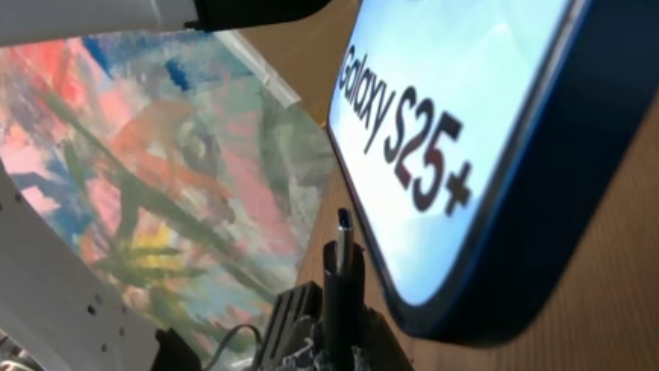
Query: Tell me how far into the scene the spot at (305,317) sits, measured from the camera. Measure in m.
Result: Around 0.544 metres.
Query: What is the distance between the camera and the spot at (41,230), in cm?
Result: Its depth is about 31.6 centimetres.
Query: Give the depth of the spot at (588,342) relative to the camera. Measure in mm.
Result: Approximately 327 millimetres.
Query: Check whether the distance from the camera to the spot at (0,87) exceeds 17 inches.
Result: yes
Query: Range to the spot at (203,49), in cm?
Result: Around 85.7 centimetres.
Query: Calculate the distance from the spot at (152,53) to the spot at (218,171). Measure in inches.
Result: Somewhere around 10.9 inches.
